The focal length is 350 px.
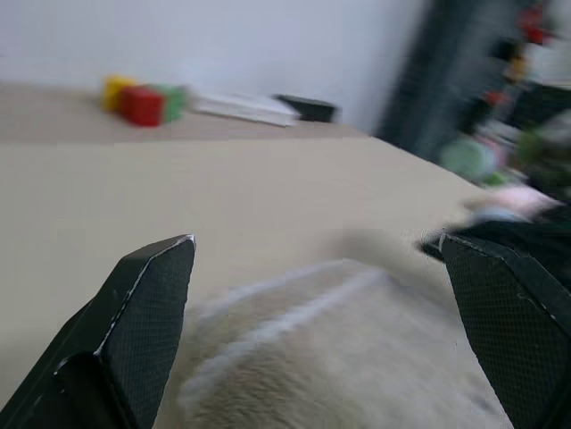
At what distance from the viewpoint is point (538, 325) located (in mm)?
64

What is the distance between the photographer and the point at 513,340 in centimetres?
7.0

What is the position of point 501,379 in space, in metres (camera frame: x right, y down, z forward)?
(0.046, 0.035, 0.074)

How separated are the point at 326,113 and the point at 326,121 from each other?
1.9cm

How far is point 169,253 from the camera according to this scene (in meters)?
0.084

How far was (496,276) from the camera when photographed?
0.250 feet

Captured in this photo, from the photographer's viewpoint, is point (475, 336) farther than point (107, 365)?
Yes

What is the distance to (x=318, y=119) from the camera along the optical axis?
2.549 ft

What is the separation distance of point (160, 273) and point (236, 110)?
1.813 ft

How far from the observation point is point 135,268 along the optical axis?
0.071 metres

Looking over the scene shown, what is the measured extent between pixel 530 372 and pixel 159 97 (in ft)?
1.496

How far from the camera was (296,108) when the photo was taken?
728 mm

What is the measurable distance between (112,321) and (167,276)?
0.022 meters

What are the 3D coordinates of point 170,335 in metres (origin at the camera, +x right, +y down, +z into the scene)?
(-0.027, 0.028, 0.082)

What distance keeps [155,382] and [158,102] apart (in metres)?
0.425

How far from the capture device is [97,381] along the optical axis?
0.187 feet

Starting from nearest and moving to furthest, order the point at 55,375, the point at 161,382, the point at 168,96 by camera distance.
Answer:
1. the point at 55,375
2. the point at 161,382
3. the point at 168,96

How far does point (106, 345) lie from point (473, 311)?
0.268ft

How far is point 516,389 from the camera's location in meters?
0.069

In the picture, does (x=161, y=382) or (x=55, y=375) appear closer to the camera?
(x=55, y=375)

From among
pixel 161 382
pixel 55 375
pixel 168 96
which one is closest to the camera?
pixel 55 375

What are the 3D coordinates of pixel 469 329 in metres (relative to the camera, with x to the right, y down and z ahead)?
(0.047, 0.029, 0.089)
